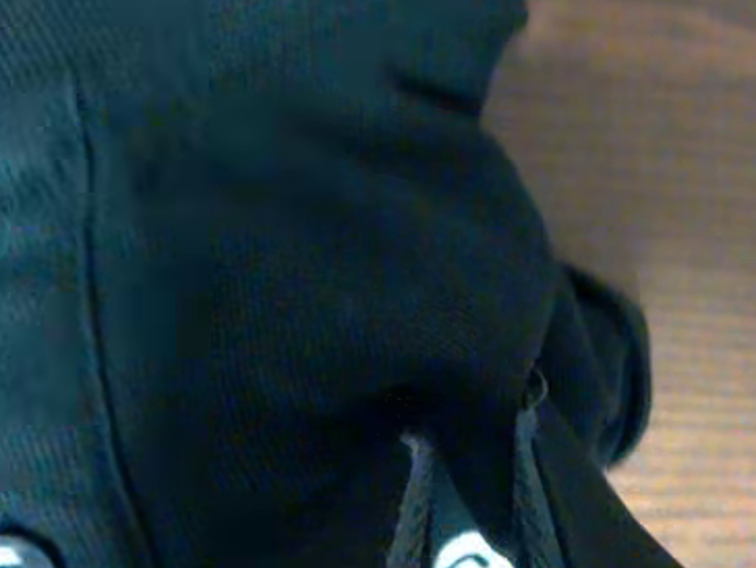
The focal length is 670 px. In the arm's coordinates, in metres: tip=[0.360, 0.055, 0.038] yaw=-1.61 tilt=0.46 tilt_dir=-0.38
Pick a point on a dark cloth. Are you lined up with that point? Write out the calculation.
Dark cloth: pixel (164, 25)
Going straight down, the gripper lands at: (466, 445)
Error right in the picture ≈ -0.043 m
Error up in the picture ≈ 0.060 m
Picture right, in the arm's axes = (cos(yaw), sin(yaw)) = (cos(-1.61), sin(-1.61)) = (-0.039, -0.999)
Picture up, in the arm's axes = (-sin(yaw), cos(yaw)) = (0.999, -0.039)
Move = error right * picture right + error up * picture up = -0.043 * (-0.039, -0.999) + 0.060 * (0.999, -0.039) = (0.062, 0.041) m
New position = tip + move = (0.360, 0.055) + (0.062, 0.041) = (0.422, 0.096) m
Length of the move = sqrt(0.062^2 + 0.041^2) = 0.074 m
Lined up (within 0.02 m)? 0.074 >= 0.02, so no
